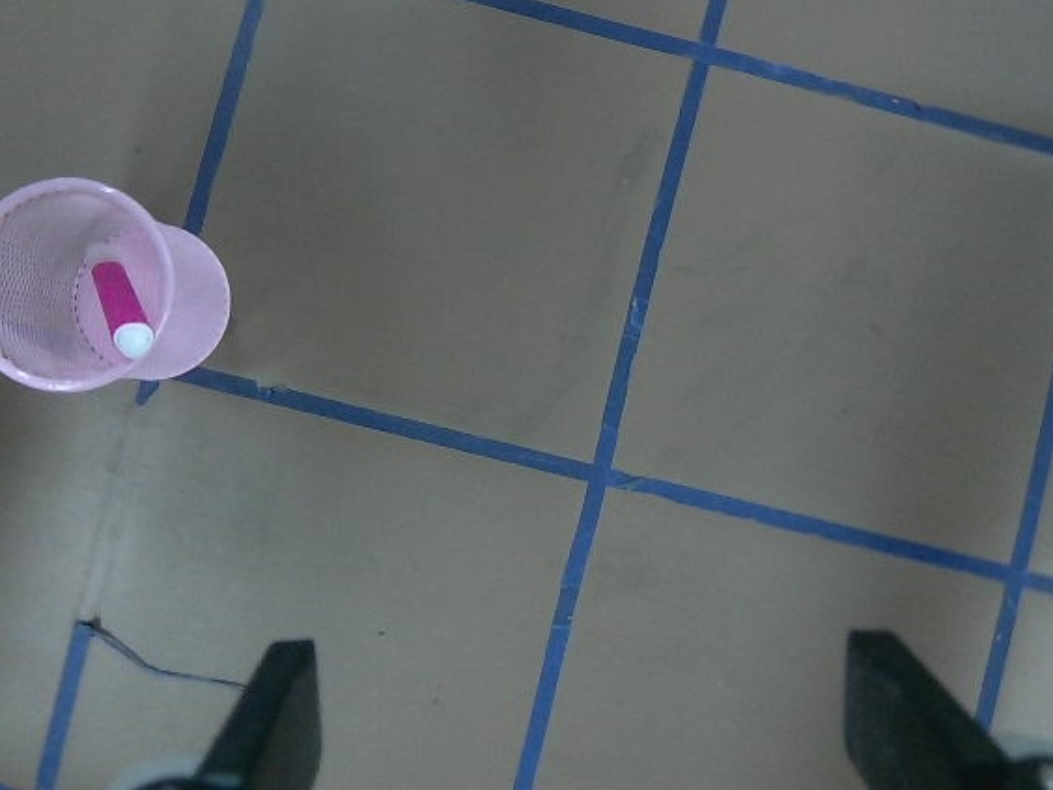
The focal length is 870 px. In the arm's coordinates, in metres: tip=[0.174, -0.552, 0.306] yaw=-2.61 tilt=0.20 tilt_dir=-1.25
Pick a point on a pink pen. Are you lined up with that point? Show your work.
Pink pen: pixel (127, 324)
Spot straight below the gripper: (514, 497)
Gap right in the image ≈ -0.160 m
Gap up in the image ≈ 0.085 m
Image right, in the arm's axes = (cos(yaw), sin(yaw)) = (cos(-2.61), sin(-2.61)) = (-0.862, -0.507)
Image up, in the arm's axes = (-sin(yaw), cos(yaw)) = (0.507, -0.862)
Move = gap right × image right + gap up × image up = -0.160 × (-0.862, -0.507) + 0.085 × (0.507, -0.862) = (0.181, 0.008) m
New position = tip + move = (0.174, -0.552) + (0.181, 0.008) = (0.355, -0.544) m
Distance to move = √(0.181² + 0.008²) = 0.181 m
Lined up (within 0.02 m)? 0.181 ≥ 0.02, so no
